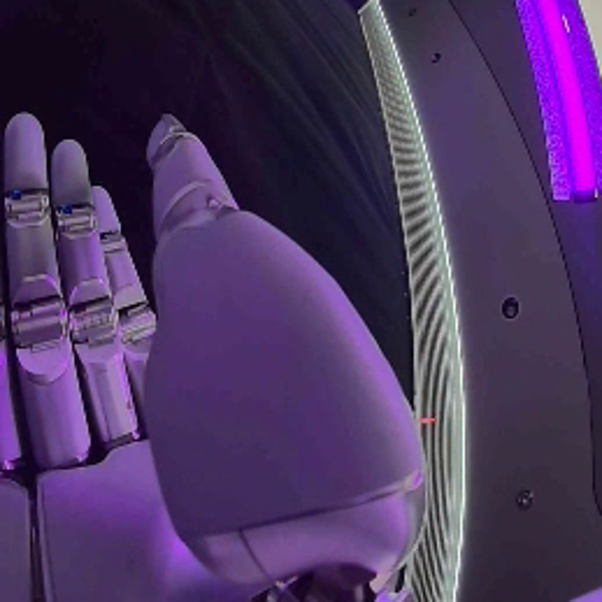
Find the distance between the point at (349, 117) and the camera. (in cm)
147.9

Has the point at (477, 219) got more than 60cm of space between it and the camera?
yes

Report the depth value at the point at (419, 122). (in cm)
184.8

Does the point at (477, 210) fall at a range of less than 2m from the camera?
yes

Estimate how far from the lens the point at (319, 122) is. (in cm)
121.4

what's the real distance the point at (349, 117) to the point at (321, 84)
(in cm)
21.6

